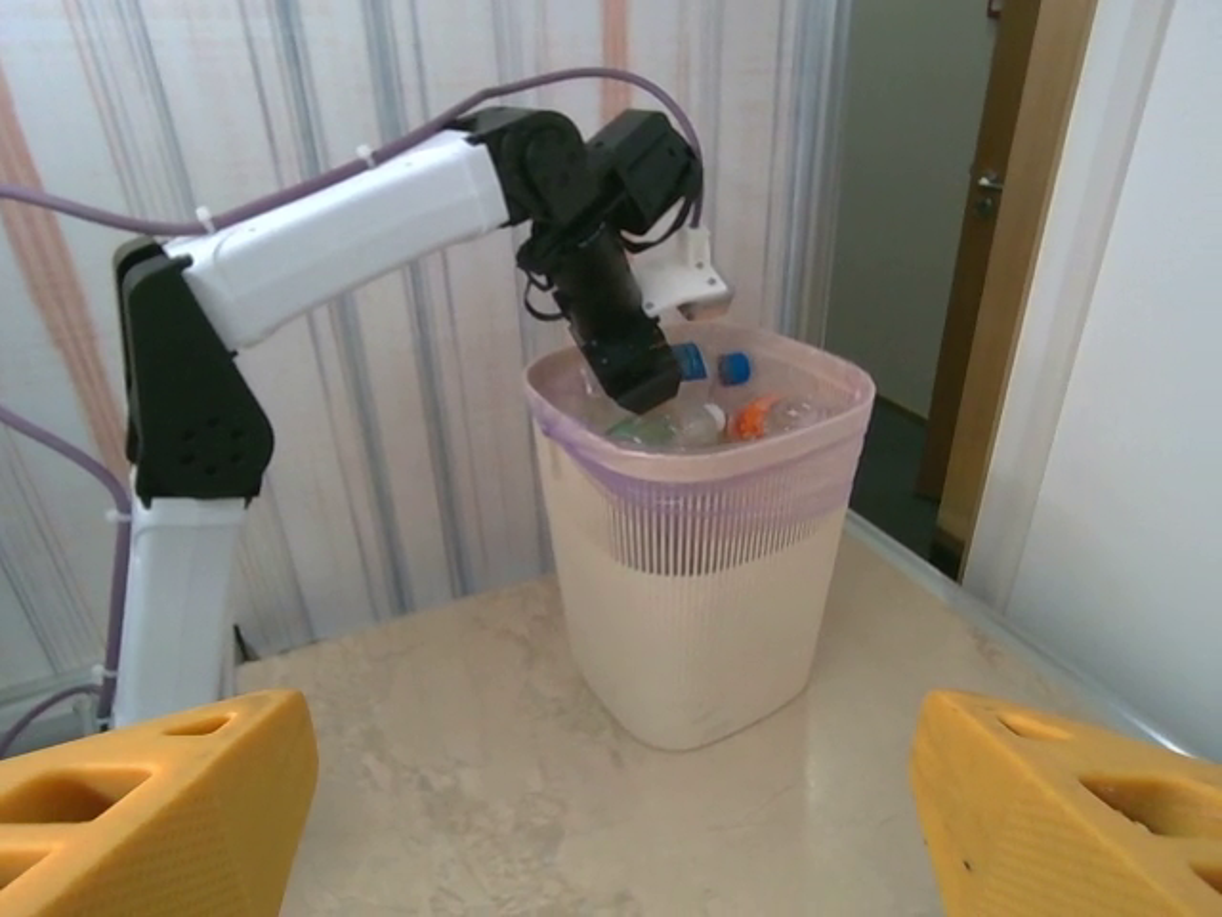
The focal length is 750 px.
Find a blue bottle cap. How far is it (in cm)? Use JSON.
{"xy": [732, 363], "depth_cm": 70.9}
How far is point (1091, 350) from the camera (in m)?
0.709
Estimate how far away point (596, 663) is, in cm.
67.7
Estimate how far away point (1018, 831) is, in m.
0.071
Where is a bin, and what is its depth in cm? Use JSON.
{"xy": [697, 554], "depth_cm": 53.7}
